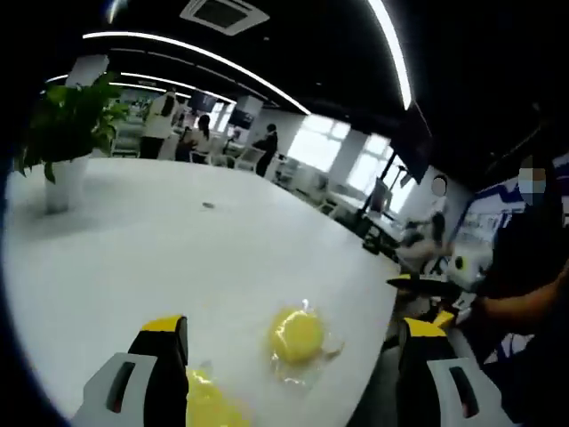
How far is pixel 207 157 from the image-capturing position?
2481 mm

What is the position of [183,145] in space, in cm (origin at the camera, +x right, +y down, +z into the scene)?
(-172.6, -136.4, 233.8)

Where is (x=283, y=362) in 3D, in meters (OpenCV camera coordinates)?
(-0.015, 0.176, 0.212)

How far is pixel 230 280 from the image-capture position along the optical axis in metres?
0.315

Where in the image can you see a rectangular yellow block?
(208, 405)

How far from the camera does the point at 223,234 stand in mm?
440

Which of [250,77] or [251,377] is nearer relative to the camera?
[251,377]

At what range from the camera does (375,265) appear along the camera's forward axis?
70.0 centimetres

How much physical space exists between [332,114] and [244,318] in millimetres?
5577

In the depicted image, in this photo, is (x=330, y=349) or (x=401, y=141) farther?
(x=401, y=141)

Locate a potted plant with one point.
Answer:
[66, 133]

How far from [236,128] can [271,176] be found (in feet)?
5.046

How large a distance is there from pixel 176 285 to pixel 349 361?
305 mm

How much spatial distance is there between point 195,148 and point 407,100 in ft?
10.283

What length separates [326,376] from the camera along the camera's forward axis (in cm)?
21.1

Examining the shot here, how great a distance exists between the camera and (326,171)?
492.0 cm

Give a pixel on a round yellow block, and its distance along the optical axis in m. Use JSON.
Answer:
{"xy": [296, 334], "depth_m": 0.222}

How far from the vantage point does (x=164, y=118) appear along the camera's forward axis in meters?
1.687

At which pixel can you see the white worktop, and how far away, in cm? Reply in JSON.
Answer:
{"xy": [178, 257], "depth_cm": 29.8}

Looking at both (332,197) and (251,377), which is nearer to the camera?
(251,377)

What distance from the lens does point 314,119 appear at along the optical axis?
4921mm
